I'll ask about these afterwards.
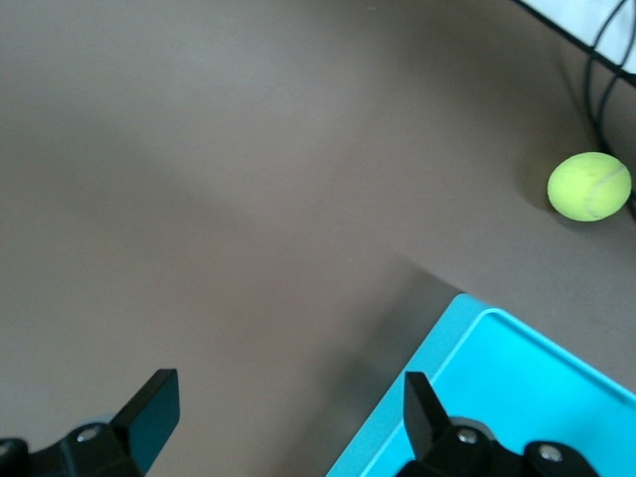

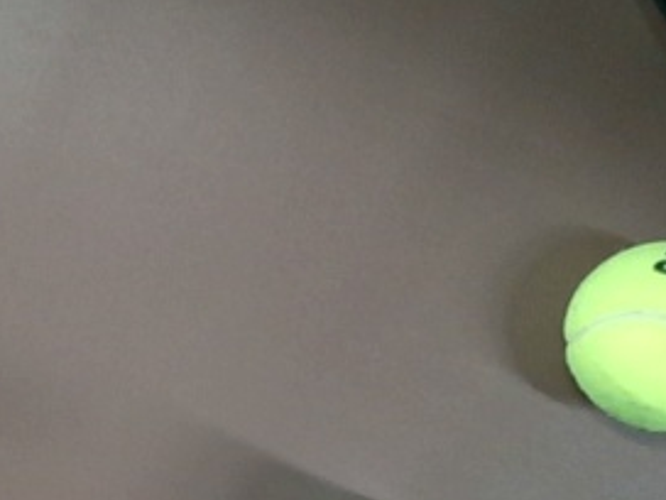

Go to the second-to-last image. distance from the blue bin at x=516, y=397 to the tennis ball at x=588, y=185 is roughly 25 cm
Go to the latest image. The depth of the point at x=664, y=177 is 39 cm.
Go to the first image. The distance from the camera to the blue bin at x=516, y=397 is 44 cm.
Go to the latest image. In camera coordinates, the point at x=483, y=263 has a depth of 38 cm.
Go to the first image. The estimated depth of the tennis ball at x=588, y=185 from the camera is 36 cm.
